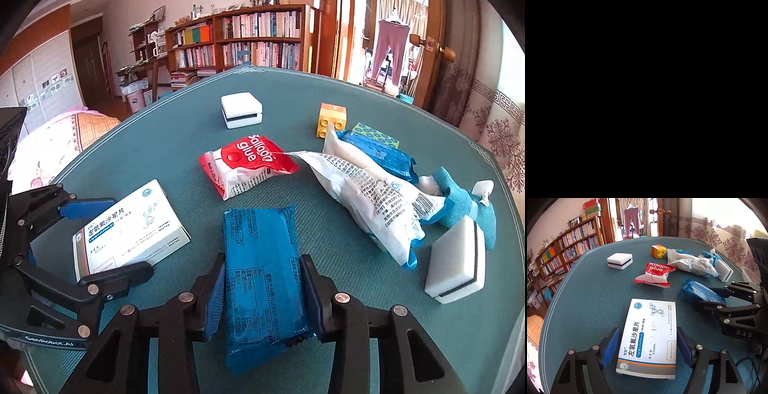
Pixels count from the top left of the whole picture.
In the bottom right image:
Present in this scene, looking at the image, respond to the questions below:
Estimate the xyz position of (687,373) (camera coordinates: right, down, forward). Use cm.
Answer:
(5.0, 8.9, 8.5)

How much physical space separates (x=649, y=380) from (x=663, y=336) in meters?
0.060

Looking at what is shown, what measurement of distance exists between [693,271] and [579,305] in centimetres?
26.5

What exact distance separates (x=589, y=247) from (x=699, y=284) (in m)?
1.523

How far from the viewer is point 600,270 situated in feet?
0.762

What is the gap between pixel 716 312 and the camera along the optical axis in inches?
3.76

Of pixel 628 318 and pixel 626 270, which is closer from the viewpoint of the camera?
pixel 628 318

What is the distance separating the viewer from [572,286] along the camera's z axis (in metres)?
0.200

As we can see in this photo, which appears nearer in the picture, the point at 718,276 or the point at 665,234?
the point at 718,276

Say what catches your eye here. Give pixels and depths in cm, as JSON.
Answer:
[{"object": "white medicine box", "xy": [649, 336], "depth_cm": 10.1}, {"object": "pack", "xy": [702, 291], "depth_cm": 13.3}]

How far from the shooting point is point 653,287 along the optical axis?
0.585ft

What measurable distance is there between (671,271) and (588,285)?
20.0cm

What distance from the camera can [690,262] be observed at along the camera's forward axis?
0.585 feet

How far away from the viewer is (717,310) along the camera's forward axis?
0.094 metres

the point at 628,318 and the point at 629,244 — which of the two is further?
the point at 629,244

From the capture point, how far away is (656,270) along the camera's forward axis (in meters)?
0.174

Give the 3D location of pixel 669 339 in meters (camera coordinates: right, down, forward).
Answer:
(0.024, 0.041, 0.097)

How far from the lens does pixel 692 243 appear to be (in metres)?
0.403
